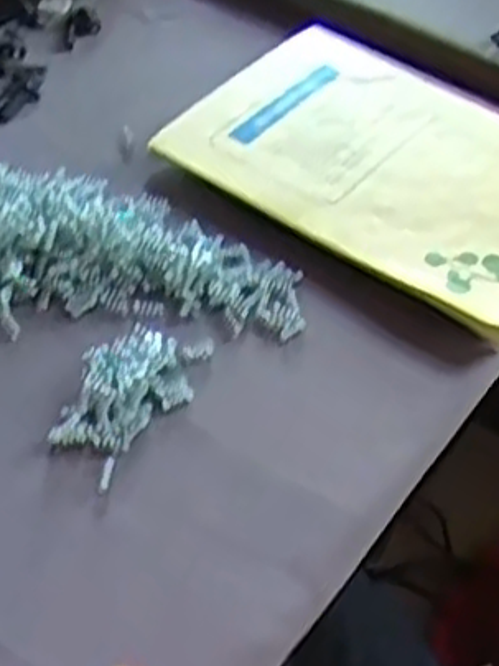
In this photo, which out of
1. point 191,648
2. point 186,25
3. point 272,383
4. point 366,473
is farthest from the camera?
point 186,25

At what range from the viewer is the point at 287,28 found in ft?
2.002

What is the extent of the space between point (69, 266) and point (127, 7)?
0.778 feet

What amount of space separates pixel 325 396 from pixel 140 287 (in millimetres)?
101

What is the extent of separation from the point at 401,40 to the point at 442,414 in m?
0.259

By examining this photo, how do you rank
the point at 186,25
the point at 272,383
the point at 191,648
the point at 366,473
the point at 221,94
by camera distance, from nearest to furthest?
the point at 191,648 < the point at 366,473 < the point at 272,383 < the point at 221,94 < the point at 186,25

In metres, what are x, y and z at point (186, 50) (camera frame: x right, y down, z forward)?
(-0.036, -0.164, 0.601)

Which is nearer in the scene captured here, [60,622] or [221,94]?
[60,622]

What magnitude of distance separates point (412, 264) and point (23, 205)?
0.180 metres

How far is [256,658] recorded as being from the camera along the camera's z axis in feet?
1.144

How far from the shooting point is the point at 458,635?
2.432 feet

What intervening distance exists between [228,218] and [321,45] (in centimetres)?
15.3

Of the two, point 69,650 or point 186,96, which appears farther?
point 186,96

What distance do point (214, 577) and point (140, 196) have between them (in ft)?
0.693

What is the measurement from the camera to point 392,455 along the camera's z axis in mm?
395

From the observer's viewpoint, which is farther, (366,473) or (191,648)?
(366,473)

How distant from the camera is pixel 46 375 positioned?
0.433 meters

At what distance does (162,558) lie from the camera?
0.375 meters

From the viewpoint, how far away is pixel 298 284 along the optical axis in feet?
1.521

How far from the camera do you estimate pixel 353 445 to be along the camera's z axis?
1.325ft

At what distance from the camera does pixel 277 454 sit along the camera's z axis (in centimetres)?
40.2

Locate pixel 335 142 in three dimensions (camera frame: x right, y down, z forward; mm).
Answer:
(43, -96, 522)

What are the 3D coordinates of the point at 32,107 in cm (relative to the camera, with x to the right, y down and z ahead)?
(-11.7, -12.1, 55.8)
